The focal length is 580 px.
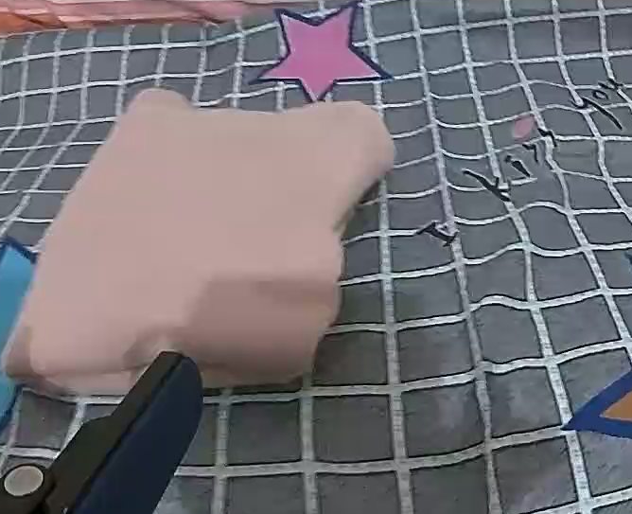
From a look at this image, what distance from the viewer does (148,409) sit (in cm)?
9.7

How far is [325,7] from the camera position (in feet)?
1.67

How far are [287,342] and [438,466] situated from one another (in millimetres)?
87

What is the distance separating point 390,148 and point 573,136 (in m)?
0.14

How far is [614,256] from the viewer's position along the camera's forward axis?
313mm

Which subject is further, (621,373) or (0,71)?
(0,71)

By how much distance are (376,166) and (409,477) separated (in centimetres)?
18.8

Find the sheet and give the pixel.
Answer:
(519, 293)

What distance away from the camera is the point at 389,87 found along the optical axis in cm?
48.5

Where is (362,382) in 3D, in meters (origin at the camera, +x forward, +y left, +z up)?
(0.279, -0.021, -0.061)

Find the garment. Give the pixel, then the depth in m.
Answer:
(207, 246), 0.302 m

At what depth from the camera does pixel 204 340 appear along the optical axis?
0.26 m

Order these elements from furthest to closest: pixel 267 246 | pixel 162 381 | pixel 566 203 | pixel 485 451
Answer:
1. pixel 566 203
2. pixel 267 246
3. pixel 485 451
4. pixel 162 381

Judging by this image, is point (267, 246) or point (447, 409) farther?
point (267, 246)

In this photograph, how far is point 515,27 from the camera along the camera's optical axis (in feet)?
1.53

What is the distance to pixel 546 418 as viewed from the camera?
24.6cm

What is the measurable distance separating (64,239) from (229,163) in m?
0.12

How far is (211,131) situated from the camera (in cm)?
41.4

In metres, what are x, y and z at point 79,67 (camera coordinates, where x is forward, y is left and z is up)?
(0.549, 0.252, 0.185)
